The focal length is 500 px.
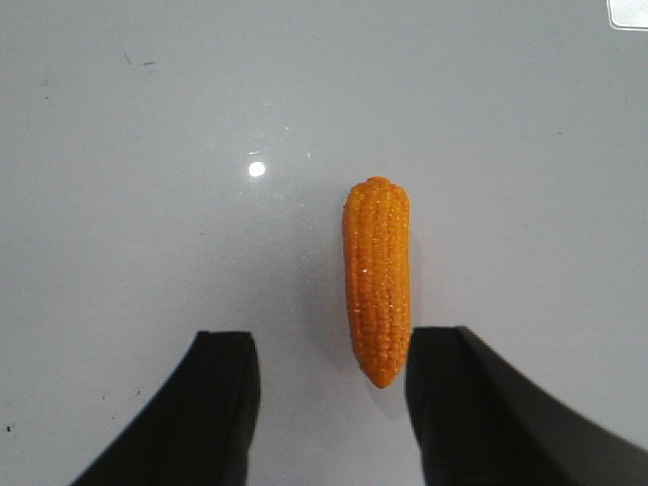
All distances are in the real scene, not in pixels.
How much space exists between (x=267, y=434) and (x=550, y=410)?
0.270 metres

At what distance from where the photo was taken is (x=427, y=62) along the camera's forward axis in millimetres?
425

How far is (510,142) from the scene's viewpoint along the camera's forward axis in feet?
1.278

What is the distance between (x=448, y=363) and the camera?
0.100 meters

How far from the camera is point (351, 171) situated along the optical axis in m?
0.390

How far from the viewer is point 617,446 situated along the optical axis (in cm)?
7.3

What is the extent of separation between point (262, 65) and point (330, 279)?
0.205m

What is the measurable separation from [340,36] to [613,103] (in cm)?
22.9

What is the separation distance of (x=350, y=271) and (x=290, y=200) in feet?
0.306

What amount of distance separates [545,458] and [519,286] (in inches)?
11.57

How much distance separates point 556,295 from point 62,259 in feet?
1.171

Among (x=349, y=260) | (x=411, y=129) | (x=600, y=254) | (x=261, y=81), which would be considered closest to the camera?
(x=349, y=260)

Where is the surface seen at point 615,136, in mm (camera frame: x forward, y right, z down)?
(385, 225, -73)

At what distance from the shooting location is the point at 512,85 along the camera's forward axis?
0.410m

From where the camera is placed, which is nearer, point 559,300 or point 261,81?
point 559,300

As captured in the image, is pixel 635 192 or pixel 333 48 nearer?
pixel 635 192

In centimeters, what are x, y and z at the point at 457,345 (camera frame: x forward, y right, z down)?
(10.5, 2.9, 2.4)

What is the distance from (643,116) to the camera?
390 mm

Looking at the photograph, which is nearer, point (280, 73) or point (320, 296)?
point (320, 296)

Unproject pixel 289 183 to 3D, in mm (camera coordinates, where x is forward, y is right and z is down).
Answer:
(390, -25, -37)

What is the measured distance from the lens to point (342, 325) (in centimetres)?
34.4

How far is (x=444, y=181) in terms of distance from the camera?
0.380 meters

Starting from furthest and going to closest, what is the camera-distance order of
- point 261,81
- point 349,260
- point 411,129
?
point 261,81 > point 411,129 > point 349,260
